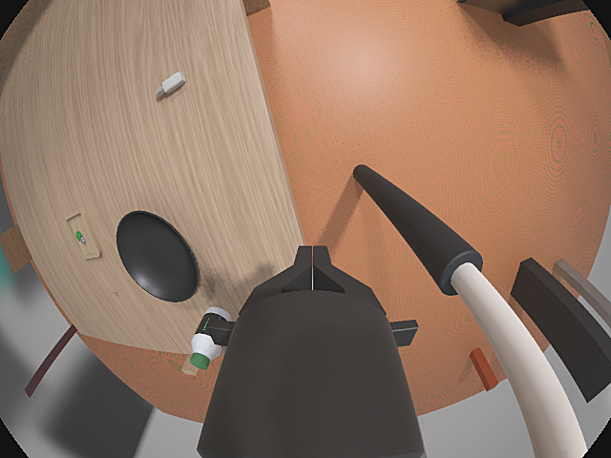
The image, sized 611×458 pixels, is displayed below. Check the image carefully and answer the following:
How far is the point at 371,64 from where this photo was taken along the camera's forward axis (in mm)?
829

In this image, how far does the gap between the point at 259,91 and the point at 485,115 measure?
4.443 ft

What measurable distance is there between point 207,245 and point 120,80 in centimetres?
29.8

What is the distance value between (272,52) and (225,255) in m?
1.01

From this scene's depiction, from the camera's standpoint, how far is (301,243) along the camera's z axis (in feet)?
0.98

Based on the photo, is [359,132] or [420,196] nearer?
[359,132]

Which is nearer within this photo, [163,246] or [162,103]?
[162,103]

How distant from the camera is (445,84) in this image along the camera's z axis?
0.83 metres

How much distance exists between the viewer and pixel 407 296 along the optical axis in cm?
138.8

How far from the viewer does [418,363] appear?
1.78 meters

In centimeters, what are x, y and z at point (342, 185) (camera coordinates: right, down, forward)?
(18.4, -21.7, 109.3)

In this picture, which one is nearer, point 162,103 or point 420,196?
point 162,103

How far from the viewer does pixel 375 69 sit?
839 millimetres

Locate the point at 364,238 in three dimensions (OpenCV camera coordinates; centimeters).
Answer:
(32.6, 5.0, 121.0)

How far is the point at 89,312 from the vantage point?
0.43 m

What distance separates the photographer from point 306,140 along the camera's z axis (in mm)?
1006

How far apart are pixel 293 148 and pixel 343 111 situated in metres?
0.30
